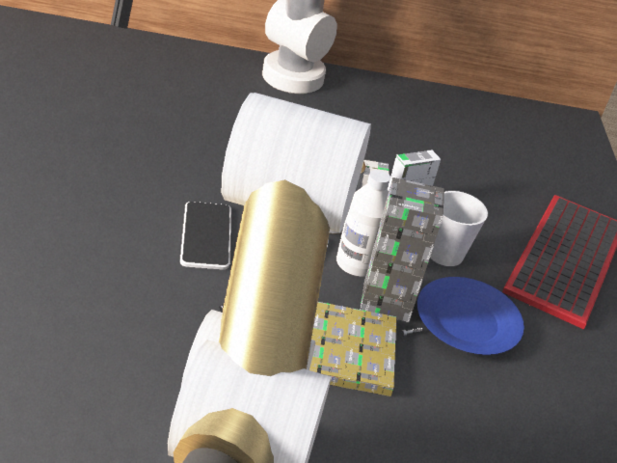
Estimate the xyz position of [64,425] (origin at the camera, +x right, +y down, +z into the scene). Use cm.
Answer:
(-28.6, 22.7, 100.3)

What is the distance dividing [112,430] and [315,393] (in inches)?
15.06

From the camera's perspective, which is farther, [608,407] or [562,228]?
[562,228]

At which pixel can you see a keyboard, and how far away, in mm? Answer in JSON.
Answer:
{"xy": [565, 261], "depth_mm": 1376}

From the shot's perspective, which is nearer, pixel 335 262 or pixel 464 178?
pixel 335 262

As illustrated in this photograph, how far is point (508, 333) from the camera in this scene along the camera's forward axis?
122.9 centimetres

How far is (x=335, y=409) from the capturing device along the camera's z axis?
1.086m

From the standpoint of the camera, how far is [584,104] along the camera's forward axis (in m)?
1.818

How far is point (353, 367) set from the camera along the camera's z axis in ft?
3.687

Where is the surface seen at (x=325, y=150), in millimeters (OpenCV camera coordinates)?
(15, -72, 767)

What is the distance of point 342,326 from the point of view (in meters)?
1.179

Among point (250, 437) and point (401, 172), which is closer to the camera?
point (250, 437)

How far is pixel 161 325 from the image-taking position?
3.775ft

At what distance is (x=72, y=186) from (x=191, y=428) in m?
0.738

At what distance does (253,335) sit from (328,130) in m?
0.196

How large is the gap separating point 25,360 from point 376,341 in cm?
45.6

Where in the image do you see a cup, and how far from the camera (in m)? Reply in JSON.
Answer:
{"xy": [457, 233], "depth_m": 1.290}

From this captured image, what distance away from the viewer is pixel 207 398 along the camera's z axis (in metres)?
0.714

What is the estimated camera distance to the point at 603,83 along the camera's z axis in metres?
1.784
